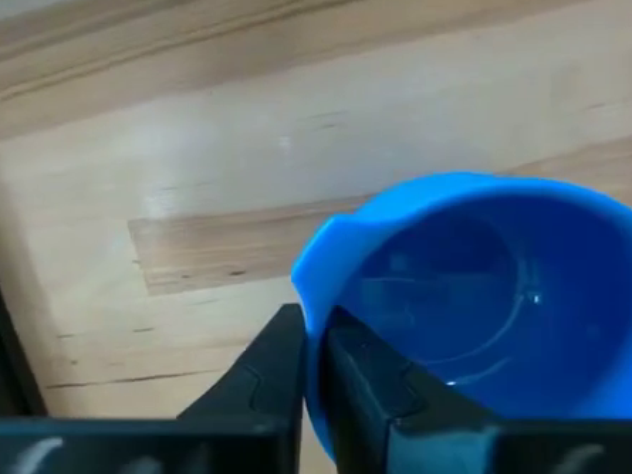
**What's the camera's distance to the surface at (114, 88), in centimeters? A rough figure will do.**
approx. 13 cm

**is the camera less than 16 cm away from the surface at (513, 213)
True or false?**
true

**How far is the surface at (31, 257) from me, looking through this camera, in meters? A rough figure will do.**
approx. 0.14 m

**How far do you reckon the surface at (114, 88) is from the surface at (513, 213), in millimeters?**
approx. 111 mm

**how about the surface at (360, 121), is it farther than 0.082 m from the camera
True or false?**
true

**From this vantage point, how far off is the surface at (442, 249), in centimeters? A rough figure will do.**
approx. 13 cm

